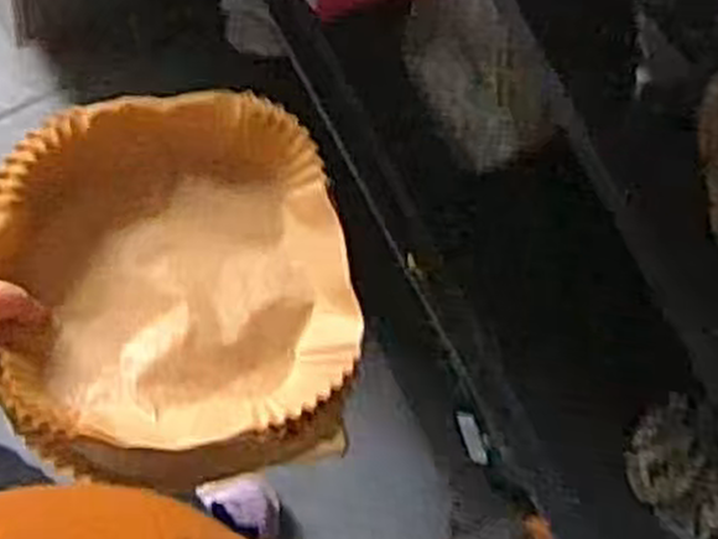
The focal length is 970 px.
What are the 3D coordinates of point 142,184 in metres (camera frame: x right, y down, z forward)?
(-0.140, -0.055, 0.610)

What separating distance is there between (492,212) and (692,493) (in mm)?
337

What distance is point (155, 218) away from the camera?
623 millimetres

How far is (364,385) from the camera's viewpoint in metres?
1.443

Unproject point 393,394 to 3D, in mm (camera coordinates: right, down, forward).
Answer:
(37, 177, 1433)

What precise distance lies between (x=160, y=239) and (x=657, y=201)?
354mm

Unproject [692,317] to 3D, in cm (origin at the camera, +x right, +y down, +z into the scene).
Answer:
(22.6, 3.3, 76.4)

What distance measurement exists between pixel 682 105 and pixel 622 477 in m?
0.515

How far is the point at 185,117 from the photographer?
59.6cm

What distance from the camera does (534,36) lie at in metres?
0.738

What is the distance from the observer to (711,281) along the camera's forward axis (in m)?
0.746

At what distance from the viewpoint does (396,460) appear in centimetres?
147.9

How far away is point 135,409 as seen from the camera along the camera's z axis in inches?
22.53

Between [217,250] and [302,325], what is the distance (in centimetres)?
7.3

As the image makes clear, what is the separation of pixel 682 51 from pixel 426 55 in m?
0.343

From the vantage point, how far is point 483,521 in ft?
4.667

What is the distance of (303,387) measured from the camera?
575 millimetres
